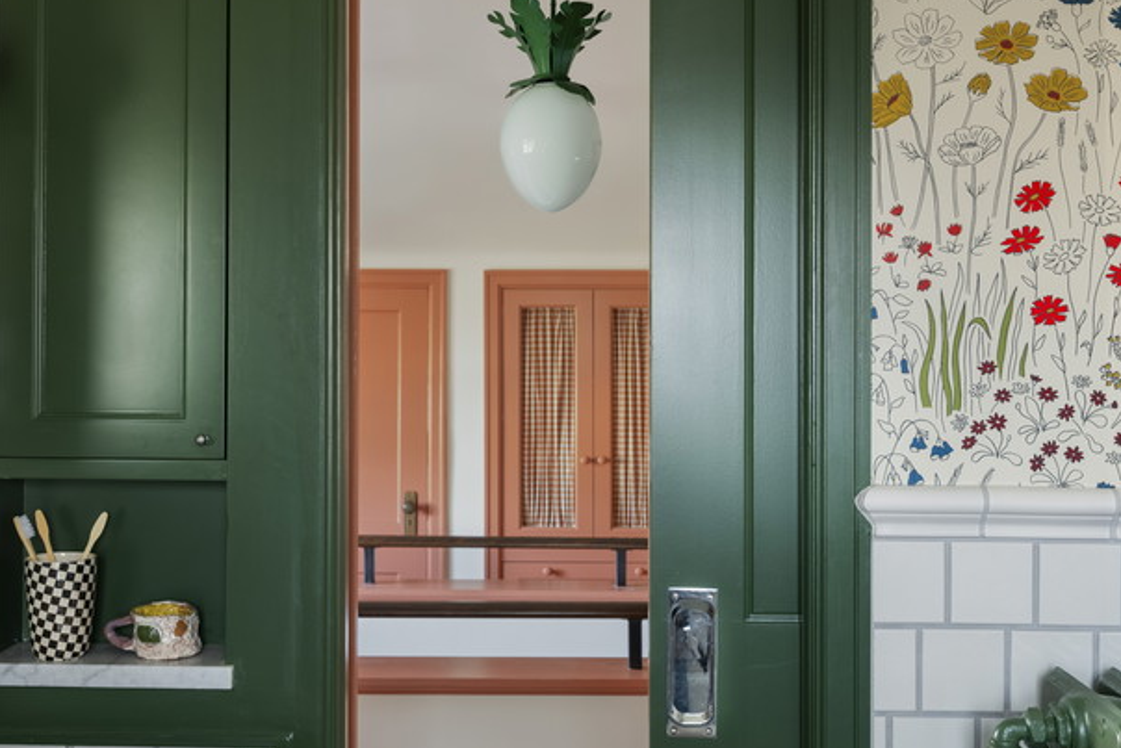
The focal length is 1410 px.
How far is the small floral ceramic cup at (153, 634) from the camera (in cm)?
190.1
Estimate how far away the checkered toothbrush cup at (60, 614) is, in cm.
191.3
